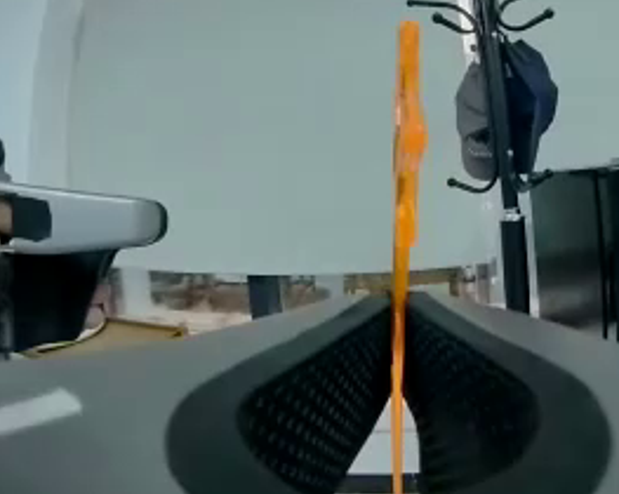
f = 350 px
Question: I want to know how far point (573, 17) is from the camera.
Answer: 79 cm

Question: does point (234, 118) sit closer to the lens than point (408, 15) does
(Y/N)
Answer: N

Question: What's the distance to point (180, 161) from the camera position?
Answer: 131 cm

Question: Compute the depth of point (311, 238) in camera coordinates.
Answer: 123 cm

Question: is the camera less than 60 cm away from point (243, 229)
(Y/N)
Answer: N

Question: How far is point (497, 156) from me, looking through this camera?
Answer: 59 cm

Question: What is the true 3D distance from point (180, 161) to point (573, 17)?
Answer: 153 cm

